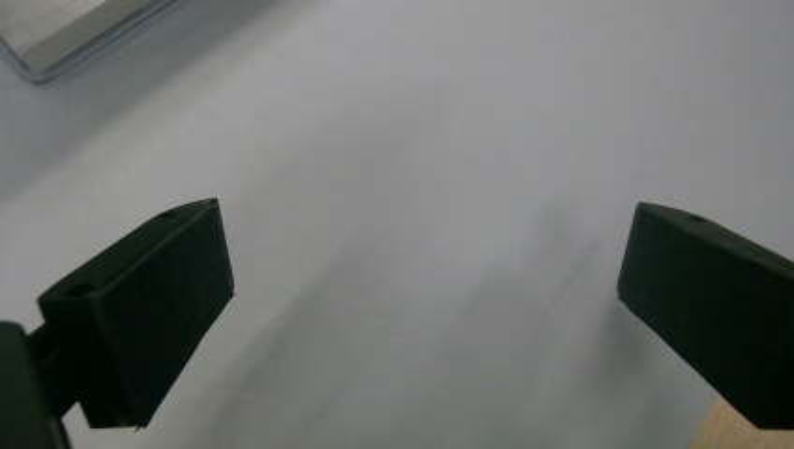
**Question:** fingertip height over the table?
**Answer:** About 16 mm

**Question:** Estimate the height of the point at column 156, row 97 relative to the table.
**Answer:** About 0 mm

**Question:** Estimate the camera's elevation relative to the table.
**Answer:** About 118 mm

